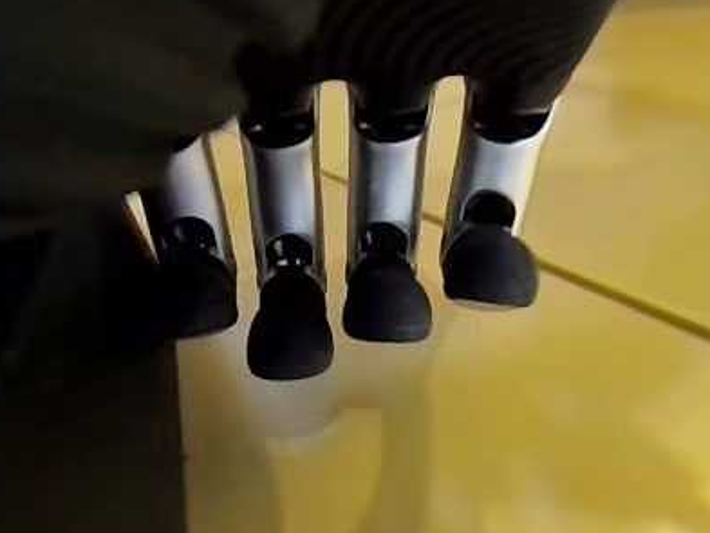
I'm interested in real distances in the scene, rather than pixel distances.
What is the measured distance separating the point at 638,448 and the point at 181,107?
0.10 meters

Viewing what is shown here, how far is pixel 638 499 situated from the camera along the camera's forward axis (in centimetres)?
9.9

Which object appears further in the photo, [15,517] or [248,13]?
[15,517]

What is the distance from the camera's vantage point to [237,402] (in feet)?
0.50

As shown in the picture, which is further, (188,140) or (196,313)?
(196,313)

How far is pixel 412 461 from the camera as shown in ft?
0.39

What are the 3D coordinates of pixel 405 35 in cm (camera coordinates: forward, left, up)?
(7.1, -0.6, 2.6)

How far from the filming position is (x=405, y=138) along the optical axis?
4.31 inches

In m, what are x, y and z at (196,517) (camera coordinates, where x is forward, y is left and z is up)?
(0.125, 0.037, -0.058)

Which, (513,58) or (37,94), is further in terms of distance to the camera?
(513,58)

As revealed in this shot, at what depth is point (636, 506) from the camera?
3.85 inches

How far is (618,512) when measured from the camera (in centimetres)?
9.8

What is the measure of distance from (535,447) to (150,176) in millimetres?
89

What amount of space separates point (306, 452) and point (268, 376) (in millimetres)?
36

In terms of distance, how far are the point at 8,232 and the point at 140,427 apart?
95 mm

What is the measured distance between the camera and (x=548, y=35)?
7.3 centimetres

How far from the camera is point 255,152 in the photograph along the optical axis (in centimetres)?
11.5

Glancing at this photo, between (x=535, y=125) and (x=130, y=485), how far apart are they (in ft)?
0.39

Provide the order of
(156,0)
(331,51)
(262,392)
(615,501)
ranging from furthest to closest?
(262,392) > (615,501) > (331,51) > (156,0)

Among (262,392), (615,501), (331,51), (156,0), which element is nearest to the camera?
(156,0)

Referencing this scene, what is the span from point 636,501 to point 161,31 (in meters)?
0.10

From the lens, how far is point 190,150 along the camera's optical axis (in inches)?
4.40

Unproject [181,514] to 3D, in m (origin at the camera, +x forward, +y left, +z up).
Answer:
(0.127, 0.041, -0.058)
